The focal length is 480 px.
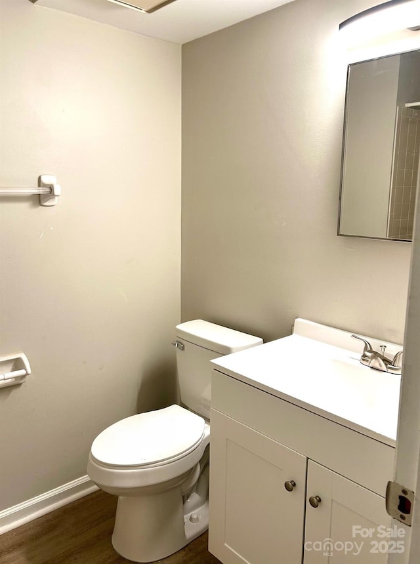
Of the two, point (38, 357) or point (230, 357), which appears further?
point (38, 357)

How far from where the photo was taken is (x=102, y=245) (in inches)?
85.4

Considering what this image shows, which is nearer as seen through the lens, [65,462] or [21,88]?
[21,88]

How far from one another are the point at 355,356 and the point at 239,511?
66cm

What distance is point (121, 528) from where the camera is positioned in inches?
74.8

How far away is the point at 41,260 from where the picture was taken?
198 cm

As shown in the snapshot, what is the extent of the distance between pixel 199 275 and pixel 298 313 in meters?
0.63

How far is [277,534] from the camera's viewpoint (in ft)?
4.78

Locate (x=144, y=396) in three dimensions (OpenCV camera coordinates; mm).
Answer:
(-339, 589, 2461)

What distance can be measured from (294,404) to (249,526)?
1.67 feet

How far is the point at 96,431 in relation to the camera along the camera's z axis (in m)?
2.29

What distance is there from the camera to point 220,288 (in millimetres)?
2277

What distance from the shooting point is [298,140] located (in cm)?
184

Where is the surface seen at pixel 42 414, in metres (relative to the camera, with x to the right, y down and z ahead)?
(-0.73, 0.58, 2.08)

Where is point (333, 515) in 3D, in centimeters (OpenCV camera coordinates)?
(33, 63, 128)

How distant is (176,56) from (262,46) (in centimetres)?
54

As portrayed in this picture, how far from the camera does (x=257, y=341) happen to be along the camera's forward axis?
2010mm

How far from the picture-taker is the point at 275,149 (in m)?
1.94

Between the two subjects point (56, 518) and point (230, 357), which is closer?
point (230, 357)

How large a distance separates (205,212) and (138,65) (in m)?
0.72

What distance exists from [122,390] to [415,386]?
1884 millimetres
